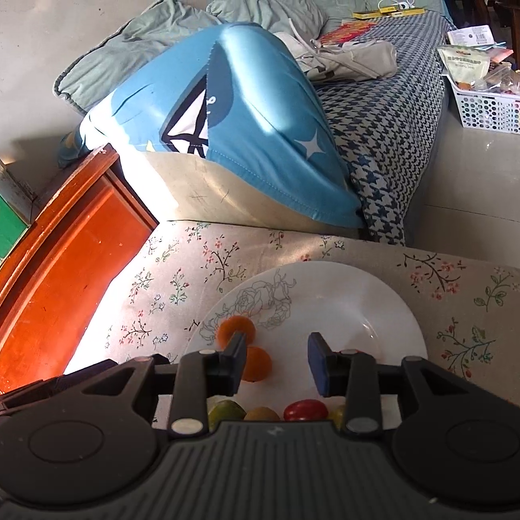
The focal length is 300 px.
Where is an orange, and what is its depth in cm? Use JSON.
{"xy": [256, 364], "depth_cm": 22.0}
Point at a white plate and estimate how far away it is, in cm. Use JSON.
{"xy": [339, 304], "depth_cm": 23.5}
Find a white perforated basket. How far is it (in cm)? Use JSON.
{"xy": [503, 108], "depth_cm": 65.0}
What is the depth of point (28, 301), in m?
0.309
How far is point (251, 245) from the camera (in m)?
0.322
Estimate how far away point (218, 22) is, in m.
0.654
